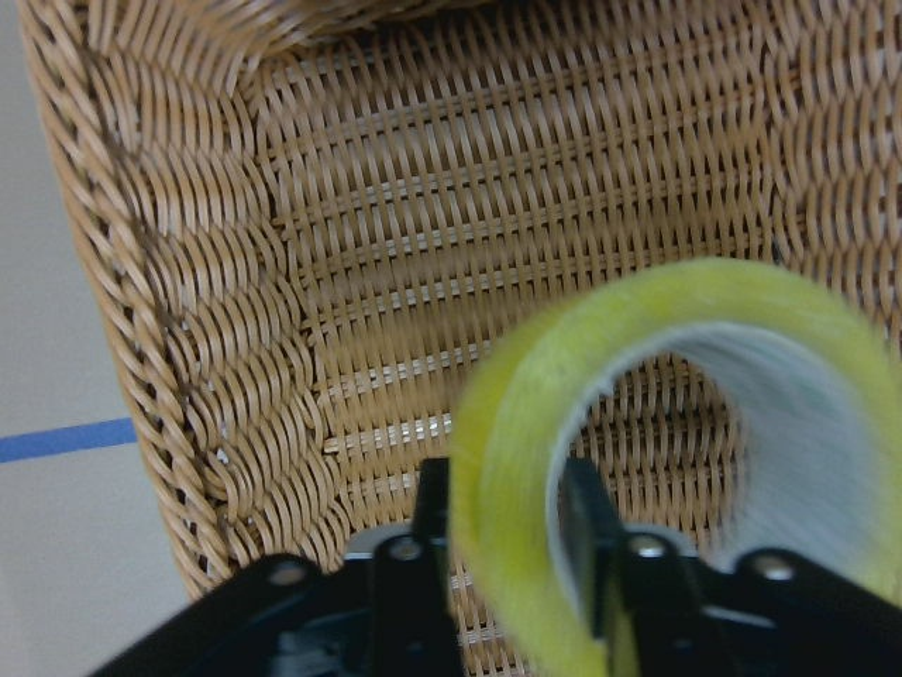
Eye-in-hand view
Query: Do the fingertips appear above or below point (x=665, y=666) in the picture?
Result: above
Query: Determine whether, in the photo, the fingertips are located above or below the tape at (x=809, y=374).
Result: below
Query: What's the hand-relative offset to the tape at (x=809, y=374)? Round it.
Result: right 7cm / up 3cm / forward 1cm
